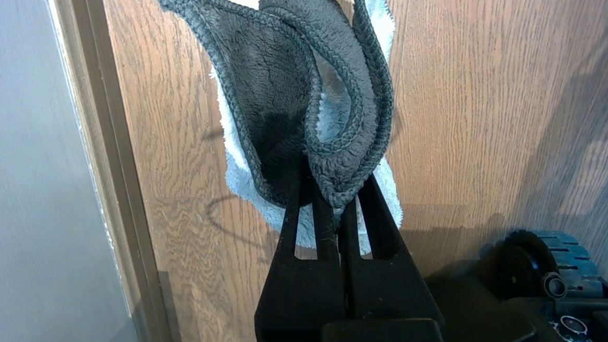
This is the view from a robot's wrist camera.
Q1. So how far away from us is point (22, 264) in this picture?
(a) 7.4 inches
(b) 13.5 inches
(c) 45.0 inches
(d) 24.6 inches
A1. b

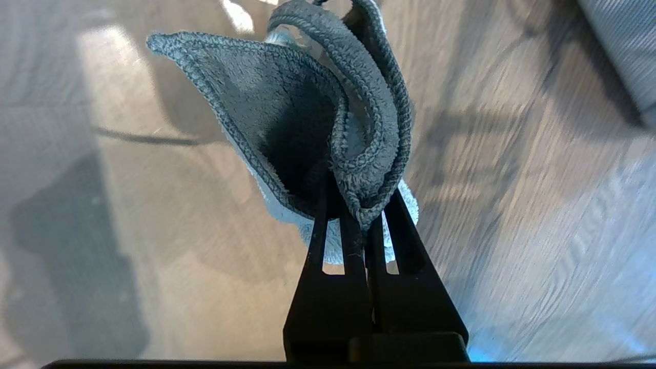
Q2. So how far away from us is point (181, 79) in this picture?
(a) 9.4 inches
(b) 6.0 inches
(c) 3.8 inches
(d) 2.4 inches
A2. a

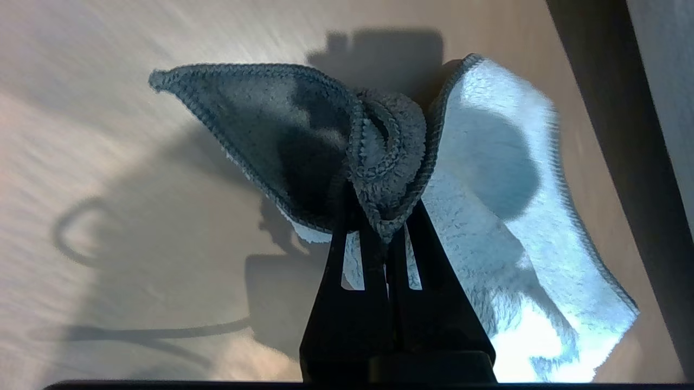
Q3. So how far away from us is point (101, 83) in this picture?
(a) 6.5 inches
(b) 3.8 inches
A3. a

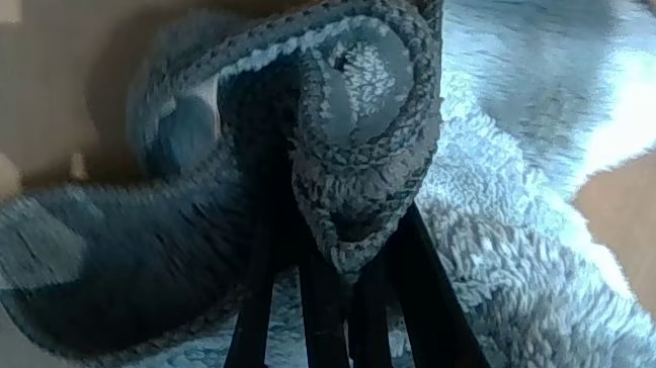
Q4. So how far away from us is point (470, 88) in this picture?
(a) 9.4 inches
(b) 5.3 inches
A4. b

